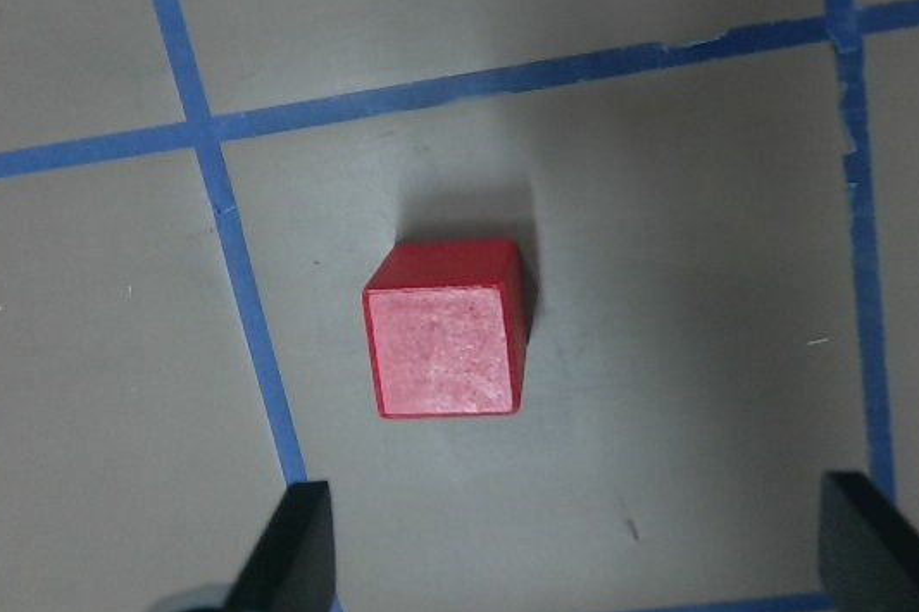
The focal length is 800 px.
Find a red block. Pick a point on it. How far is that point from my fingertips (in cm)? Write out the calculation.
Where the fingertips would meet: at (570, 495), depth ≈ 16.0 cm
Red block: at (443, 300), depth ≈ 26.2 cm
Forward = object depth − fingertip depth = 26.2 − 16.0 = 10.2 cm
Right of the fingertips ≈ -3.3 cm
Down from the fingertips ≈ -2.7 cm
Distance = √(forward² + right² + down²) = √(10.2² + (-3.3)² + (-2.7)²) = 11.1 cm
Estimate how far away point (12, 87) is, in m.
0.303
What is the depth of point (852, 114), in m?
0.285
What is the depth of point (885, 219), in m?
0.294
